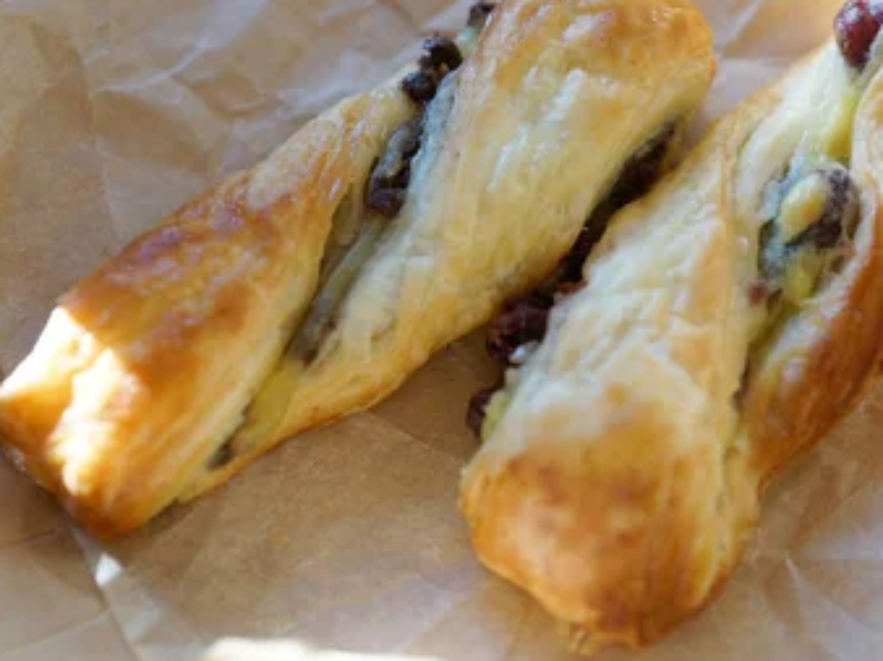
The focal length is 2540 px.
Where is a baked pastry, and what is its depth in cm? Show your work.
Location: (356, 244)
Endpoints: (32, 474), (685, 3)
Size in pixels = √((685 − 32)² + (474 − 3)²) = 805 px
Actual size ≈ 11.5 cm
Distance = focal length × actual size ÷ size in pixels = 2540 × 11.5 ÷ 805 = 36.3 cm
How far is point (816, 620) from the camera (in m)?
0.345
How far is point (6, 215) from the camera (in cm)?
37.6
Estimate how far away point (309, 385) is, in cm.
35.7
